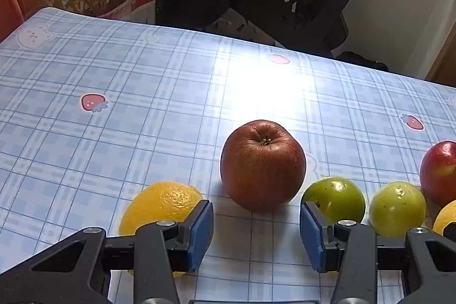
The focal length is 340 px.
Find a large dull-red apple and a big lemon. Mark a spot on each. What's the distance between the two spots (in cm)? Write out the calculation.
Large dull-red apple: at (262, 162), depth ~ 23.0 cm
Big lemon: at (163, 200), depth ~ 18.6 cm
Gap across the image ~ 6.1 cm
Depth gap = 23.0 - 18.6 = 4.4 cm
Straight-line distance = sqrt(gap across the image**2 + depth gap**2) = sqrt(6.1**2 + 4.4**2) = 7.5 cm
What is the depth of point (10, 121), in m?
0.26
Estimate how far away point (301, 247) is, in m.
0.24
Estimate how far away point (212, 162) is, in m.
0.28
